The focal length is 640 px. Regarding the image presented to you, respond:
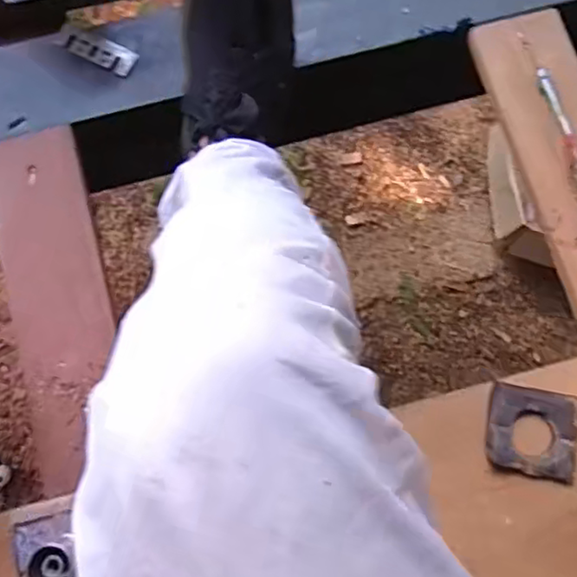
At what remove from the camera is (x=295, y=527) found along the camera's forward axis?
0.23 metres

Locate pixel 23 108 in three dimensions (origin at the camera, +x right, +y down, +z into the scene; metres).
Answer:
(-0.263, -0.179, 0.613)

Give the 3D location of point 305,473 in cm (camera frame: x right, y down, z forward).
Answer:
(0.6, 6.5, 23.1)

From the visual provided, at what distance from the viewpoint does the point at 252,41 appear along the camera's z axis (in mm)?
536

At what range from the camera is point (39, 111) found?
614 millimetres

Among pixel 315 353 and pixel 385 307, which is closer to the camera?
pixel 315 353

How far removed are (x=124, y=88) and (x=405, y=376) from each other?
3.546 ft

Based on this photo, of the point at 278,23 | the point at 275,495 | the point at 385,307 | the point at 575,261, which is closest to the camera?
the point at 275,495

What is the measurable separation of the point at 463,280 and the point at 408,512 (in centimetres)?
132.7

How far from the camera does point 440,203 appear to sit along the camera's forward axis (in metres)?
1.58

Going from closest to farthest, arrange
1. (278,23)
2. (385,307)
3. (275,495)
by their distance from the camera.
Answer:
(275,495)
(278,23)
(385,307)

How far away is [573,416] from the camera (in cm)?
55.3

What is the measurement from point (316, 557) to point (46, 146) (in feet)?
1.62

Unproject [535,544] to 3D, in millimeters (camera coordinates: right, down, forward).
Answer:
(198, 204, 537)

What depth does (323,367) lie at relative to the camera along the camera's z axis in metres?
0.24

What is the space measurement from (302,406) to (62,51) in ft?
1.74

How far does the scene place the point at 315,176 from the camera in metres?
1.61

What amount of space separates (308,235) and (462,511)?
31.0 cm

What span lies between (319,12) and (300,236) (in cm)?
39.3

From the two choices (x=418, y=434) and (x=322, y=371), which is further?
(x=418, y=434)

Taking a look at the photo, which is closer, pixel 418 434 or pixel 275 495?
pixel 275 495

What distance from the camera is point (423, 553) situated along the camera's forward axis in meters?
0.27

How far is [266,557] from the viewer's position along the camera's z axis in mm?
225
